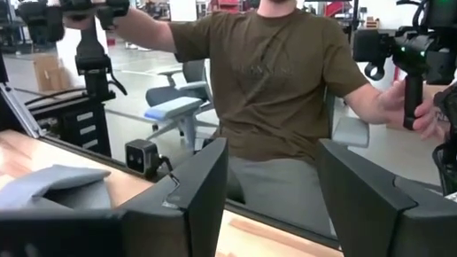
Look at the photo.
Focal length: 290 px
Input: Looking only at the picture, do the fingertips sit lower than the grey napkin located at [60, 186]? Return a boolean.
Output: False
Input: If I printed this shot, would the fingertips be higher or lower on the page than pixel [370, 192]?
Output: Higher
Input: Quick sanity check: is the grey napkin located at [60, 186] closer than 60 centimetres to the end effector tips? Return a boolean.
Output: True
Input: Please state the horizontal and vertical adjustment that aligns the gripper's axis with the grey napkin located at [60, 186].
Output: Left 24.9 centimetres and down 17.2 centimetres
